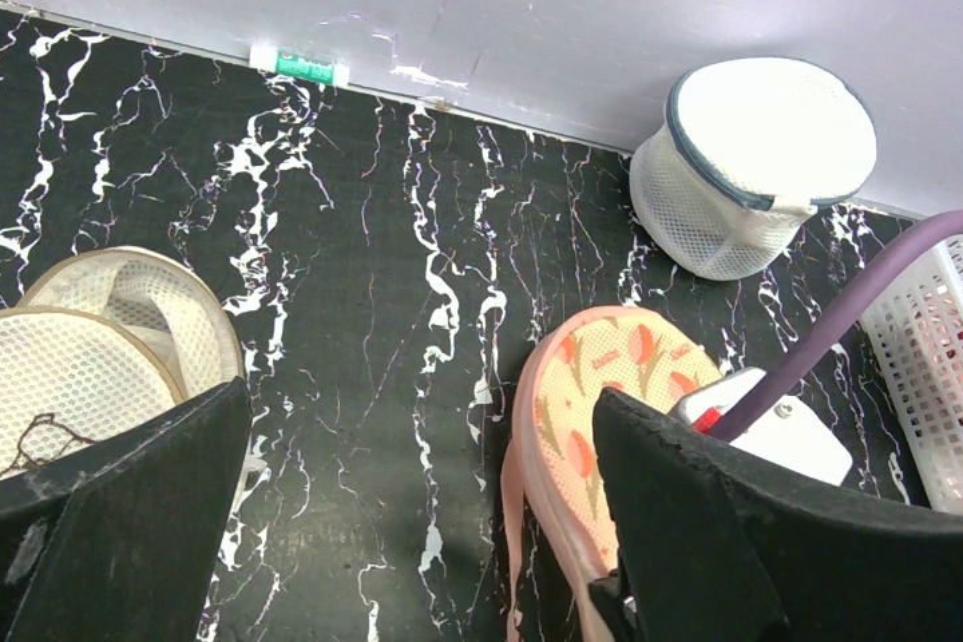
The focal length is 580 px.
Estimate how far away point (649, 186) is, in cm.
49.4
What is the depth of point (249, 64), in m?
0.458
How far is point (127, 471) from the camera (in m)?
0.091
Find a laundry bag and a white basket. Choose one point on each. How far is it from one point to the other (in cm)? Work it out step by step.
Laundry bag: pixel (760, 153), depth ≈ 42.6 cm
White basket: pixel (922, 327), depth ≈ 48.4 cm
Offset in the image plane ≈ 21.6 cm
Depth offset = 48.4 - 42.6 = 5.8 cm
Distance = √(offset in the image plane² + depth offset²) = √(21.6² + 5.8²) = 22.4 cm
